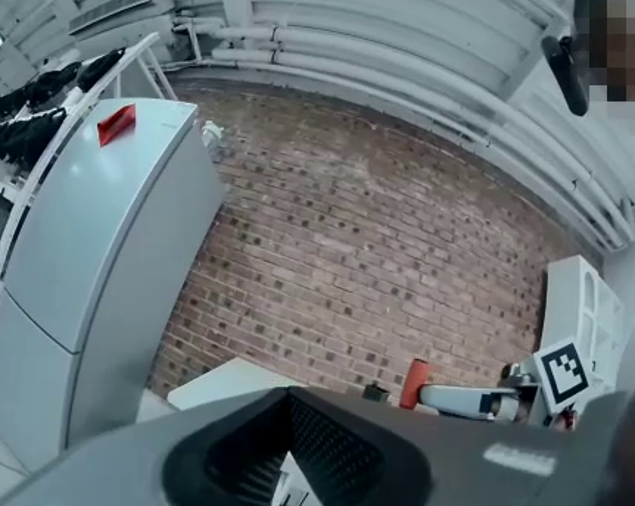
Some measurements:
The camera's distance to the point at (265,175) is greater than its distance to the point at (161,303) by forty-five centimetres.
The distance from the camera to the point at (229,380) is sixty-four centimetres.
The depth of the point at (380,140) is one hundred forty-one centimetres.
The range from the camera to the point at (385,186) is one hundred thirty centimetres.
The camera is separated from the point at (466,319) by one hundred twelve centimetres.
